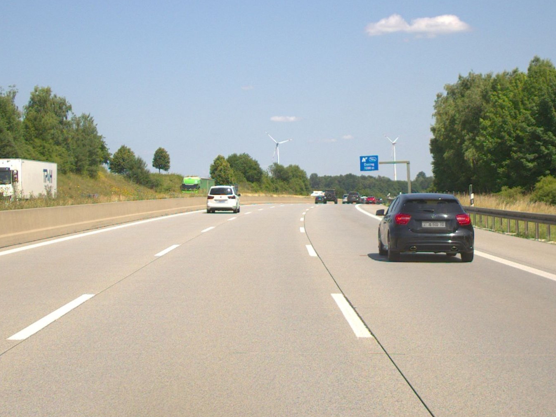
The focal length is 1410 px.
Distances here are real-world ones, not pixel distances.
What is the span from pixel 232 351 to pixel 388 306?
526 cm

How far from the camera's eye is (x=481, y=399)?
10248 mm

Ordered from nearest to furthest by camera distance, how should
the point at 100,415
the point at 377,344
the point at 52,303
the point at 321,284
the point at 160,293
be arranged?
the point at 100,415 < the point at 377,344 < the point at 52,303 < the point at 160,293 < the point at 321,284

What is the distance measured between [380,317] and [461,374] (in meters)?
4.97

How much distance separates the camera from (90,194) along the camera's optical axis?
5389cm

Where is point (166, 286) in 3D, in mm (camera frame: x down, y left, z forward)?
(1172, 1682, 21312)

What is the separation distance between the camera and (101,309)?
57.1 feet

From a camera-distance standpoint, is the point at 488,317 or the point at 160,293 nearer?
the point at 488,317

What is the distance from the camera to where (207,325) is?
15613 mm

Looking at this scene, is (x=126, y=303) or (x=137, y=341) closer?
(x=137, y=341)

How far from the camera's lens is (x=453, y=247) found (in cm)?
2755

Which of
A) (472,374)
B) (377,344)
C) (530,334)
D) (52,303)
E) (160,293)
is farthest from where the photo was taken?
(160,293)

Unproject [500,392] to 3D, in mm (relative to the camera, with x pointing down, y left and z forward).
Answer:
(1373, -1670, 10648)

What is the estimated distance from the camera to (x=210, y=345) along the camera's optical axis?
44.4 feet

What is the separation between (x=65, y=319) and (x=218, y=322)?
181 cm

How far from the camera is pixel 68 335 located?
1432 centimetres

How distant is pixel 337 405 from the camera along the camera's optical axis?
32.6ft

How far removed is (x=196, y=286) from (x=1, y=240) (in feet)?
44.6

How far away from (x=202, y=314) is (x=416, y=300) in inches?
141

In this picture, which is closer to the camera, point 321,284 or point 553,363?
point 553,363

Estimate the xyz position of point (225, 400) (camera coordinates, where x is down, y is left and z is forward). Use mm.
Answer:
(1361, 371, 10102)

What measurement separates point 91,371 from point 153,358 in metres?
0.98

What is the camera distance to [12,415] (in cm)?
936
